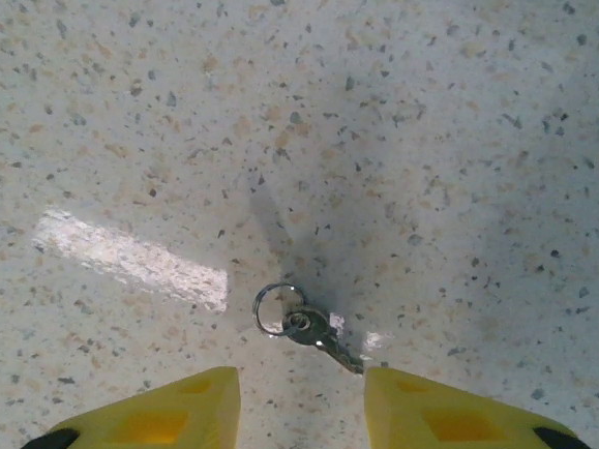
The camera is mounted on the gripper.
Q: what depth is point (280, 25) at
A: 10.0 centimeters.
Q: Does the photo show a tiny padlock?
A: No.
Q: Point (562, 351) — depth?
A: 11.5 centimeters.
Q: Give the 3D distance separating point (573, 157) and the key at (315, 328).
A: 8.1 centimeters.
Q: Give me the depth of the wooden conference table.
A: Can't see any wooden conference table.
